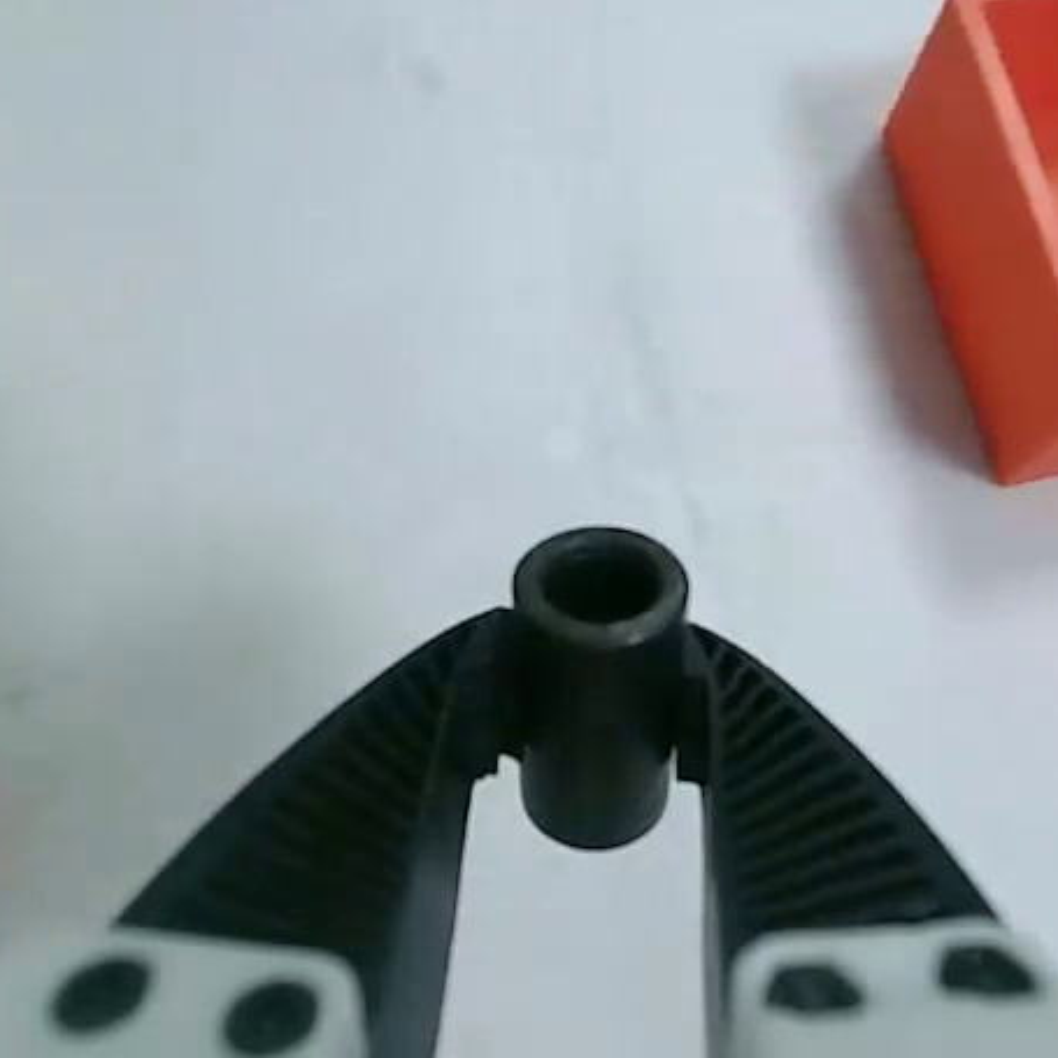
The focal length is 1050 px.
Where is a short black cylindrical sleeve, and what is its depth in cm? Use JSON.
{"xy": [601, 761], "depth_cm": 12.9}
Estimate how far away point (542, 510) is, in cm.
23.3
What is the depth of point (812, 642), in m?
0.228
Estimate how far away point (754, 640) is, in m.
0.227
